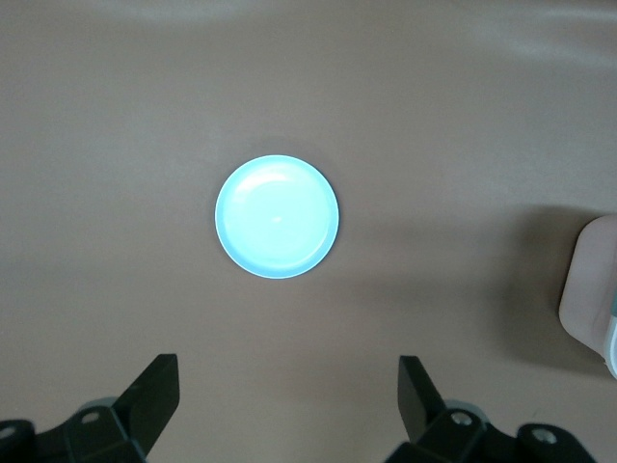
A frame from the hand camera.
Q1. Does the point at (562, 174) or the point at (465, 434) sit farther from the camera?
A1. The point at (562, 174) lies farther out.

Q2. What depth would a depth sensor at the camera report for the point at (281, 268) (inches)?
A2. Around 22.8 in.

Q3. Estimate how far from the lens the point at (258, 129) is. I need it in inches.
A3. It's about 22.3 in away.

Q4. How far does the point at (365, 332) lie from the point of view of this shot (inches)?
A4. Maybe 23.5 in.

Q5. What is the distance between the point at (258, 129) and the point at (281, 268), measured point to point (inches)?
A5. They're about 8.5 in apart.

Q6. Is the point at (596, 265) at less than 40 in from the camera?
A6. yes

Q7. What's the z-distance of the point at (387, 100) from the camera (inches)?
A7. Roughly 22.0 in.

